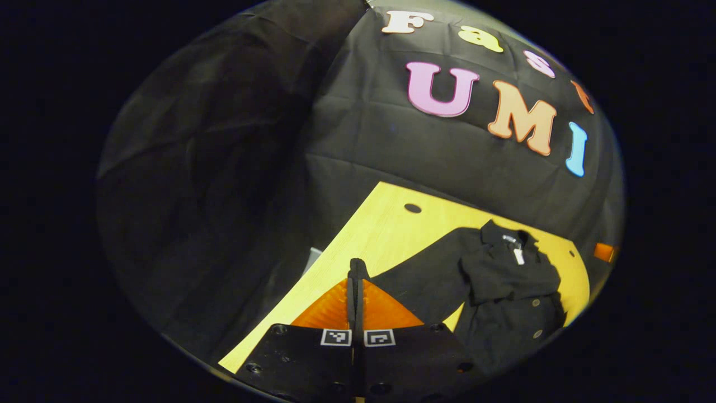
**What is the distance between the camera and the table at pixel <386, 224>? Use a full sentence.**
From the viewpoint of this photo, the table at pixel <386, 224> is 15.6 inches away.

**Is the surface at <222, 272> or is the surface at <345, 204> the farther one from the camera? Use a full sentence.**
Between the surface at <222, 272> and the surface at <345, 204>, the more distant from the lens is the surface at <345, 204>.

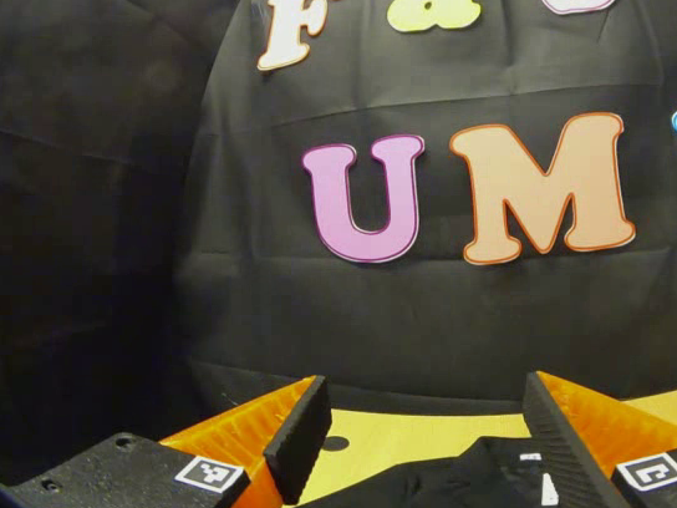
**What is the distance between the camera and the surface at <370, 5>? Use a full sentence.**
From the viewpoint of this photo, the surface at <370, 5> is 31.6 inches away.

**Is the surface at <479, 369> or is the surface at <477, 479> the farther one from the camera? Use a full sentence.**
Between the surface at <479, 369> and the surface at <477, 479>, the more distant from the lens is the surface at <479, 369>.

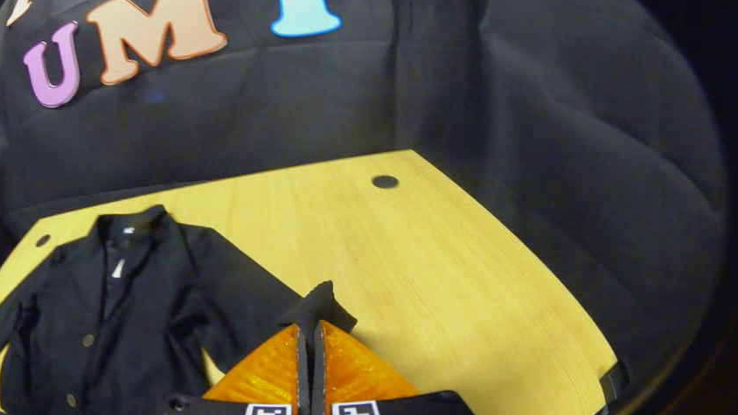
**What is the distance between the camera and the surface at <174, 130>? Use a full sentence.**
From the viewpoint of this photo, the surface at <174, 130> is 23.8 inches away.

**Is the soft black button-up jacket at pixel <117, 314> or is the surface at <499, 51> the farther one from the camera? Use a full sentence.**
Between the soft black button-up jacket at pixel <117, 314> and the surface at <499, 51>, the more distant from the lens is the surface at <499, 51>.

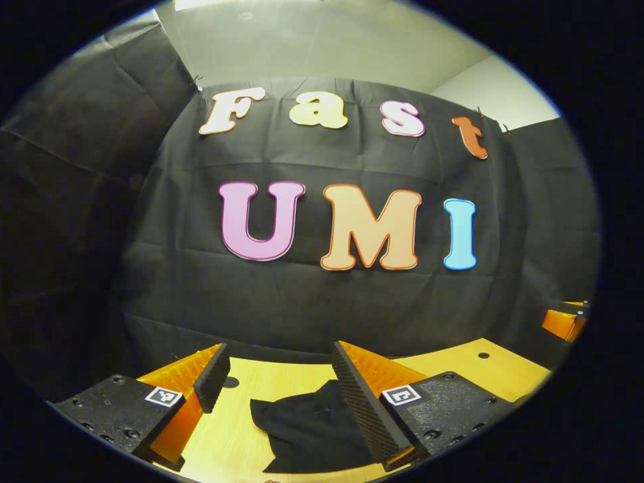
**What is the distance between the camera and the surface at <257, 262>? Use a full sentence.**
From the viewpoint of this photo, the surface at <257, 262> is 24.8 inches away.

